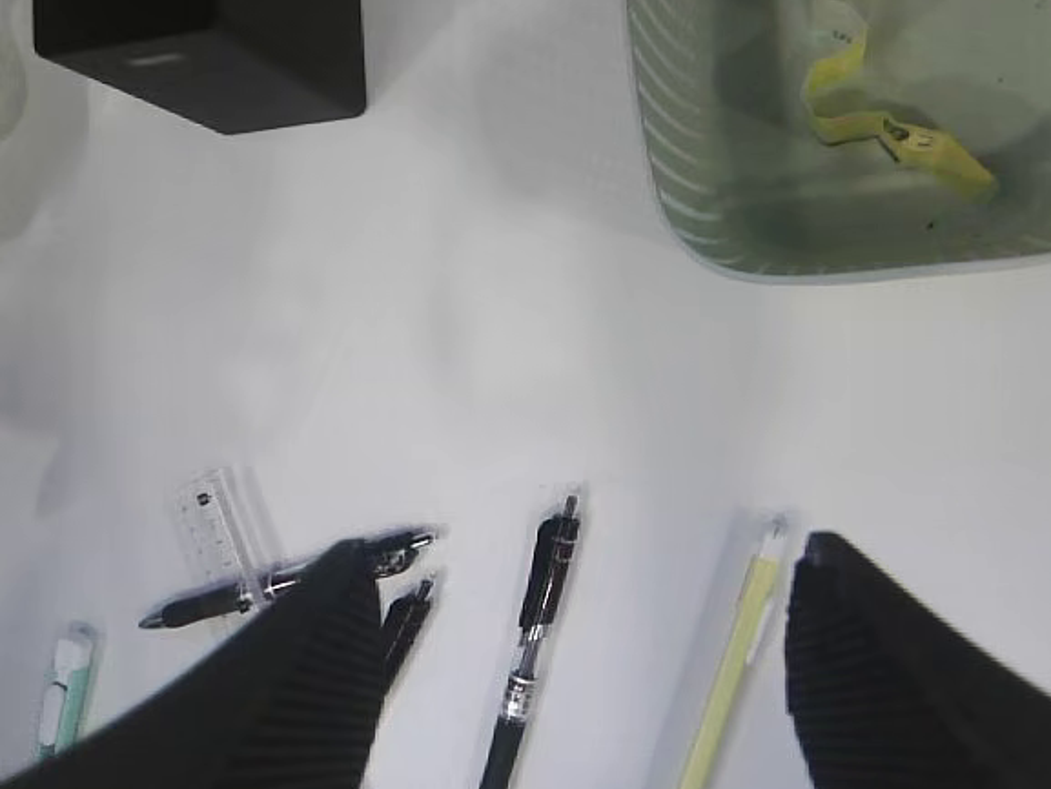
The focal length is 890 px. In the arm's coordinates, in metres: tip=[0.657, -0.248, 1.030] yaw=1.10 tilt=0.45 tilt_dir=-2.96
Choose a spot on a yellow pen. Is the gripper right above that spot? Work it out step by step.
Yellow pen: at (755, 607)
Where the gripper would land: (736, 393)
Error right in the image: about 0.008 m
Error up in the image: about -0.078 m
Image right, in the arm's axes = (cos(yaw), sin(yaw)) = (cos(1.10), sin(1.10)) = (0.454, 0.891)
Image up, in the arm's axes = (-sin(yaw), cos(yaw)) = (-0.891, 0.454)
Move = error right * image right + error up * image up = 0.008 * (0.454, 0.891) + (-0.078) * (-0.891, 0.454) = (0.073, -0.028) m
New position = tip + move = (0.657, -0.248) + (0.073, -0.028) = (0.730, -0.276) m
Distance to move = sqrt(0.073^2 + (-0.028)^2) = 0.078 m
Lined up (within 0.02 m)? 0.078 >= 0.02, so no
